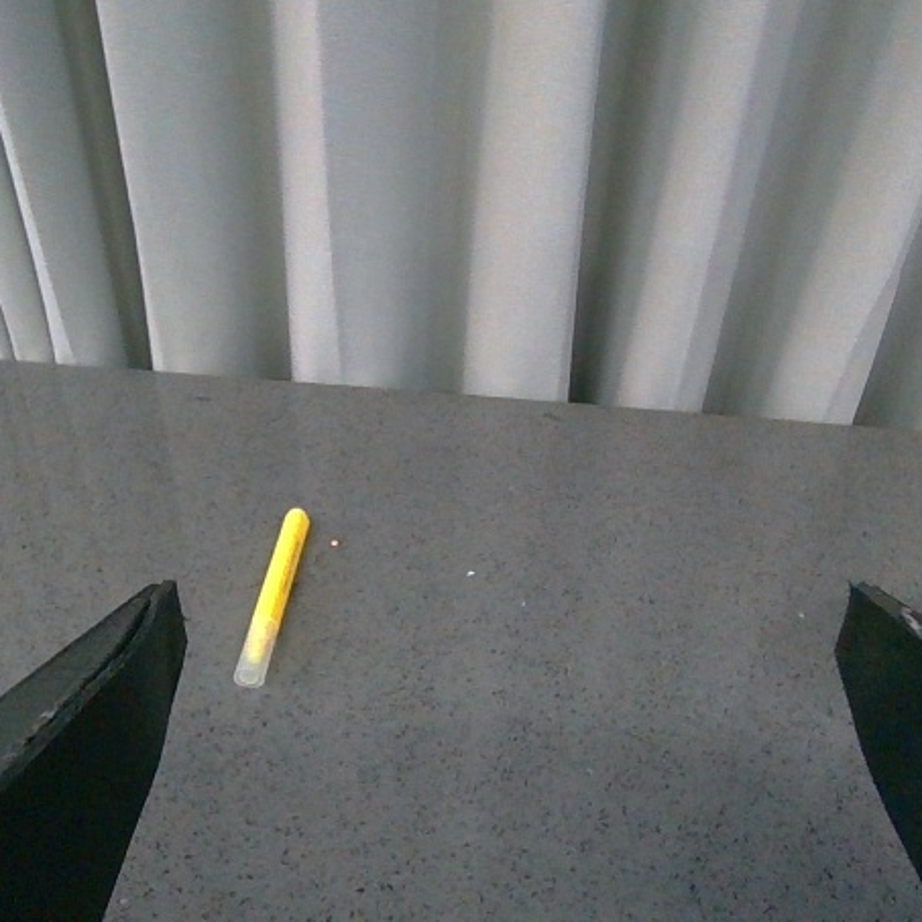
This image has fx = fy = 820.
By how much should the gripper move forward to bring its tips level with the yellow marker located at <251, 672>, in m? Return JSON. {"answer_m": 0.218}
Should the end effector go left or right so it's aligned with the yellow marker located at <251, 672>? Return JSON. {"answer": "left"}
